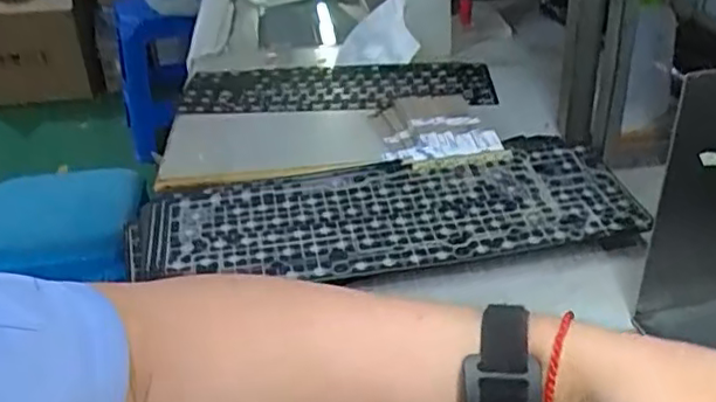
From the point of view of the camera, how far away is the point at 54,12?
2370mm

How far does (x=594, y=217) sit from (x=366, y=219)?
0.168m

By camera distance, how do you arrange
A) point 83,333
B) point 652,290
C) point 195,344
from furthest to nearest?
point 652,290 → point 195,344 → point 83,333

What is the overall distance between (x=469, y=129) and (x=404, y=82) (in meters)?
0.191

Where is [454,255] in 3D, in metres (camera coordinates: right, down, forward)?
(0.068, 0.038, 0.493)

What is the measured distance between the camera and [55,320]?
313 mm

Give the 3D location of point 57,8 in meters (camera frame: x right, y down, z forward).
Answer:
(-1.026, -0.658, 2.405)

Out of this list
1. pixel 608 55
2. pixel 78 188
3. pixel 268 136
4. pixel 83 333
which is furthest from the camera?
pixel 78 188

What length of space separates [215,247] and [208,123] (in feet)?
0.874

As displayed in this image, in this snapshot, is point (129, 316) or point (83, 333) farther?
point (129, 316)

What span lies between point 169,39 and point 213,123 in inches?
47.88

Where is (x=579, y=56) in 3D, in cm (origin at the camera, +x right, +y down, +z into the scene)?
(19.5, -12.7, 61.9)

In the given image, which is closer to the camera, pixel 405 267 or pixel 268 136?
pixel 405 267

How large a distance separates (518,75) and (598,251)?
1.154 feet

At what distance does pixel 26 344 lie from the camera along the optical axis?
0.290m

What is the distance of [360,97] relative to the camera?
2.465 feet

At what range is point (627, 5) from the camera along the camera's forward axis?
1.857 ft

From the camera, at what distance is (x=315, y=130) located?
2.474 feet

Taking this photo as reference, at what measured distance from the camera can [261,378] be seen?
350mm

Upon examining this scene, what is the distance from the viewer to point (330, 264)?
48.6 centimetres

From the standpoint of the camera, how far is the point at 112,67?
7.650ft

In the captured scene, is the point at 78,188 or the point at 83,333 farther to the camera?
the point at 78,188

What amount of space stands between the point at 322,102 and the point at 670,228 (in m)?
0.413
